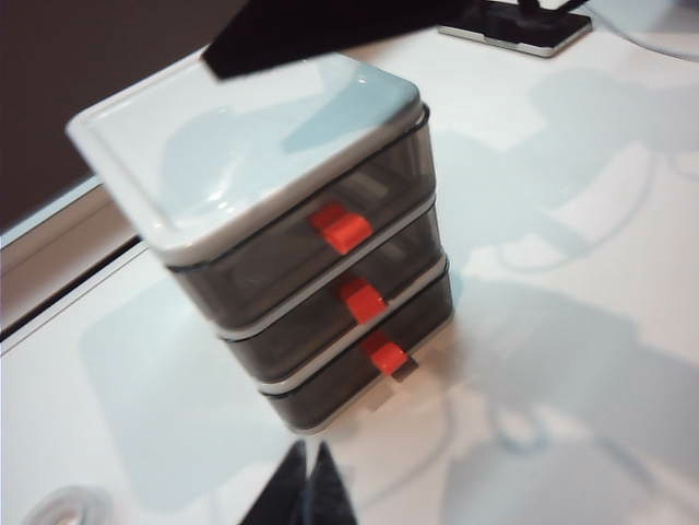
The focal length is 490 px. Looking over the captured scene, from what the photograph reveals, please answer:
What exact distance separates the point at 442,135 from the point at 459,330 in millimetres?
219

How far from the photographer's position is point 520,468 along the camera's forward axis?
25.3cm

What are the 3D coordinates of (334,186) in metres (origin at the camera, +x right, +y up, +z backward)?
(-0.010, 0.033, -0.209)

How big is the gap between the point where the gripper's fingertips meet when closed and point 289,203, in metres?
0.121

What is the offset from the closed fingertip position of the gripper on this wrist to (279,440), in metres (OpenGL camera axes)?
(-0.038, -0.067, -0.201)

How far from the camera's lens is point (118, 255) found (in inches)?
18.32

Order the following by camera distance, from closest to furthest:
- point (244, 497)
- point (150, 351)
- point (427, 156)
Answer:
1. point (427, 156)
2. point (244, 497)
3. point (150, 351)

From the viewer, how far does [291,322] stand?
0.779 feet

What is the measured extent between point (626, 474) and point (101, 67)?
54.6 centimetres

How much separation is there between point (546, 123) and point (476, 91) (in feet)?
0.301

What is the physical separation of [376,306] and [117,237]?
13.42 inches

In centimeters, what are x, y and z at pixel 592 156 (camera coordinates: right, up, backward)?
(18.4, 8.4, -39.3)

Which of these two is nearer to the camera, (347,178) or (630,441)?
(347,178)

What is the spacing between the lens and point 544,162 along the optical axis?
0.404m

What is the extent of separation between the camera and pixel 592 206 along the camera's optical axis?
0.359 m

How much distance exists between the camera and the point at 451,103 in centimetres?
49.5

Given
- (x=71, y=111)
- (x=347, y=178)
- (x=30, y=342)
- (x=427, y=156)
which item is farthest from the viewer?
(x=71, y=111)

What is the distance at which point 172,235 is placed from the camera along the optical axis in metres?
0.187

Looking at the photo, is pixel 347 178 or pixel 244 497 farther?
pixel 244 497

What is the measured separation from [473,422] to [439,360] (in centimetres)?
4.4

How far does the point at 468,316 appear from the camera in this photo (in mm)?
322

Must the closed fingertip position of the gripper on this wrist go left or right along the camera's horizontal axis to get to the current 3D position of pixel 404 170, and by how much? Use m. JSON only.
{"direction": "right", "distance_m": 0.031}

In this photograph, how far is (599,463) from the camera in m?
0.246

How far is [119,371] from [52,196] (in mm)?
262

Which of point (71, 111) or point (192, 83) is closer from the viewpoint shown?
point (192, 83)

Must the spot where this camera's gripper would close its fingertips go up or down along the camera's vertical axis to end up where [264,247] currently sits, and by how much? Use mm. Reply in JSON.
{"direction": "up", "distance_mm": 44}

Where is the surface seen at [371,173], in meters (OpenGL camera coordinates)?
(0.006, 0.040, -0.220)
